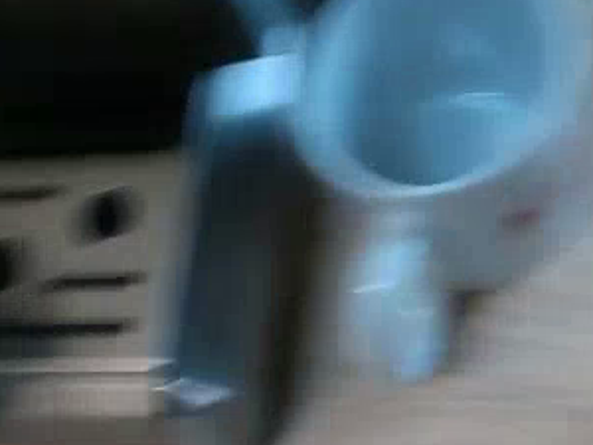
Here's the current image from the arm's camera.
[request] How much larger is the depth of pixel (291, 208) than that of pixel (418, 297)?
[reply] Around 6.4 cm.
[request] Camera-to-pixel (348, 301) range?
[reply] Around 44.9 cm.
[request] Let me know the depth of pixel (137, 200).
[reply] Around 42.3 cm.
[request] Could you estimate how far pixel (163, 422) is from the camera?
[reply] Around 40.2 cm.
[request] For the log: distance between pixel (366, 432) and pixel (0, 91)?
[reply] Around 18.2 cm.
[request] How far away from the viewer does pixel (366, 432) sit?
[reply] Around 42.9 cm.
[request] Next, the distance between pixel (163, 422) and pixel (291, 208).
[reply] Around 9.1 cm.
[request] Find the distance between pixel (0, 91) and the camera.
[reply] Around 45.8 cm.
